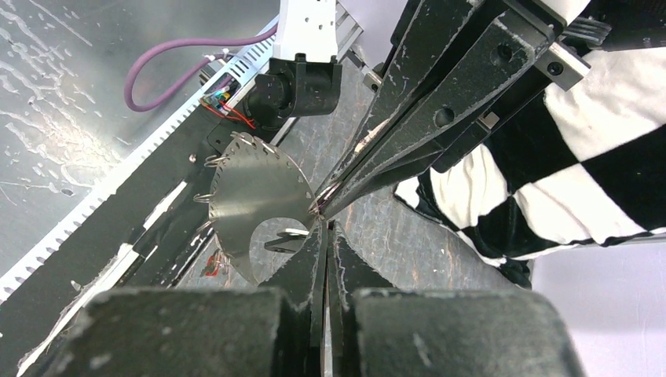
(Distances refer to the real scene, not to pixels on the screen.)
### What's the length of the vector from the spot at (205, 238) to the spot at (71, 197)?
0.144 m or so.

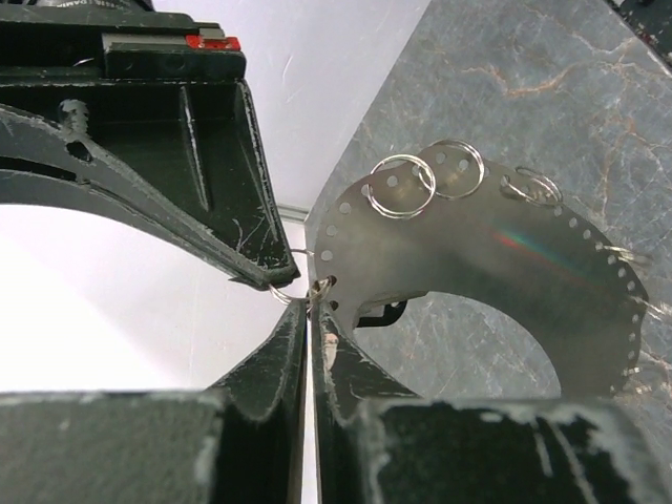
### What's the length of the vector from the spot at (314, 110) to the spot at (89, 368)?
0.623 m or so.

